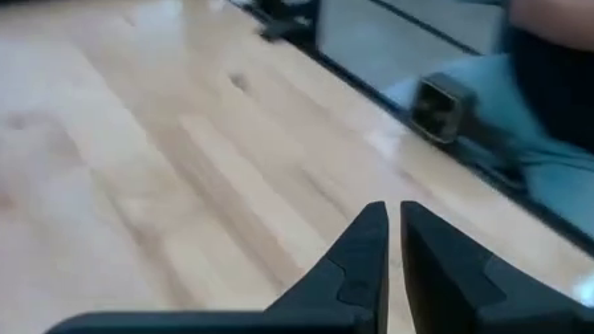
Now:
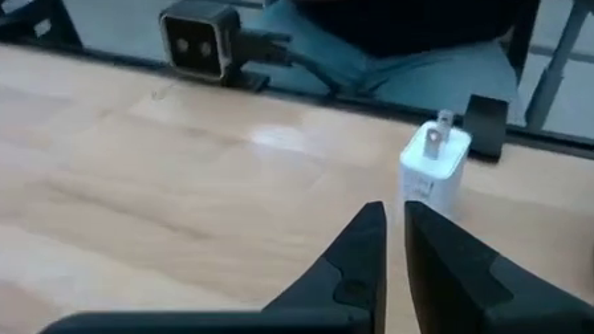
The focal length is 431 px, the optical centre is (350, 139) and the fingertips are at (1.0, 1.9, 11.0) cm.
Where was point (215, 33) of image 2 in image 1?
[453, 108]
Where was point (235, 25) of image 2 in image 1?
[471, 107]
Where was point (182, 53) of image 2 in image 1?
[421, 110]
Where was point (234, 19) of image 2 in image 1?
[472, 102]
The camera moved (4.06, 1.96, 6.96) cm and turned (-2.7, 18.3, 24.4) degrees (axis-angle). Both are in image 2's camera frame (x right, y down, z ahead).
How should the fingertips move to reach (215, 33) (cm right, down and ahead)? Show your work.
Same point in image 1: (453, 108)
Lens distortion: small
Corrected for the turn = (453, 108) rotated by (2.7, -18.3, -24.4) degrees = (292, 78)
Shift in x = 292 − 215 = 77 px
Pixels from centre = 292 − 350 = -58 px
Depth = (focal length × move right − pixels from centre × move ahead) / shift = (431 × 4.06 − (-58) × 6.96) / 77 = (1749.86 − (-403.68)) / 77 = 2153.54 / 77 = 28.0 cm
Right of the camera = (x − centre x) × depth / focal length = (215 − 350) × 28.0 / 431 = -8.8 cm
Down from the camera = (y − centre y) × depth / focal length = (33 − 139) × 28.0 / 431 = -6.9 cm
From the fingertips = (right, down, depth) − fingertips = (-8.8, -6.9, 28.0) − (1.0, 1.9, 11.0) = (-9.8, -8.8, 17.0) cm
Would the fingertips close on that exact spot? no
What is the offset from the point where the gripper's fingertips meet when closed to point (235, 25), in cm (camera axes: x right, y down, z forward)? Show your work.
Same point in image 1: (471, 107)
Lens distortion: small
Corrected for the turn = (471, 107) rotated by (2.7, -18.3, -24.4) degrees = (307, 71)
Shift in x = 307 − 235 = 72 px
Pixels from centre = 307 − 350 = -43 px
Depth = (focal length × move right − pixels from centre × move ahead) / shift = (431 × 4.06 − (-43) × 6.96) / 72 = (1749.86 − (-299.28)) / 72 = 2049.14 / 72 = 28.5 cm
Right of the camera = (x − centre x) × depth / focal length = (235 − 350) × 28.5 / 431 = -7.6 cm
Down from the camera = (y − centre y) × depth / focal length = (25 − 139) × 28.5 / 431 = -7.5 cm
From the fingertips = (right, down, depth) − fingertips = (-7.6, -7.5, 28.5) − (1.0, 1.9, 11.0) = (-8.6, -9.4, 17.5) cm
Would the fingertips close on that exact spot? no
